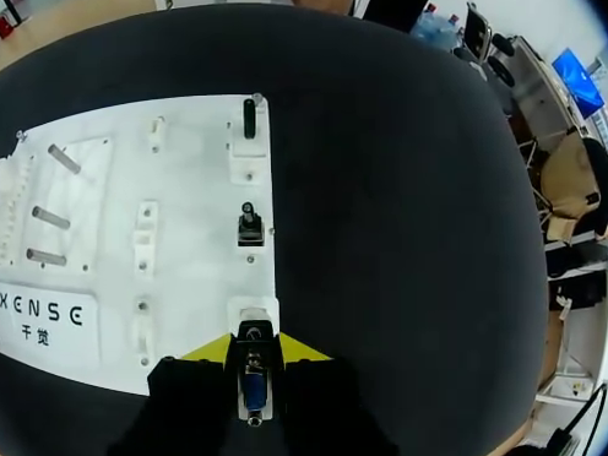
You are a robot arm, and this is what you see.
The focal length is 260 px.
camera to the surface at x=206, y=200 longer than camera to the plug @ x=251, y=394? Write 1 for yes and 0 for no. 1
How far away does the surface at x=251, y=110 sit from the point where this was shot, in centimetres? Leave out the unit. 15.3
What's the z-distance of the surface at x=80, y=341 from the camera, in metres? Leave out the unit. 0.128
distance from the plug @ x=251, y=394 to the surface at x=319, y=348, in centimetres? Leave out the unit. 9.8
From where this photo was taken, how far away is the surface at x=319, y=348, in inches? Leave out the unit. 7.0
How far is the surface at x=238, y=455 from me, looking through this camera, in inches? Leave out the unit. 5.5
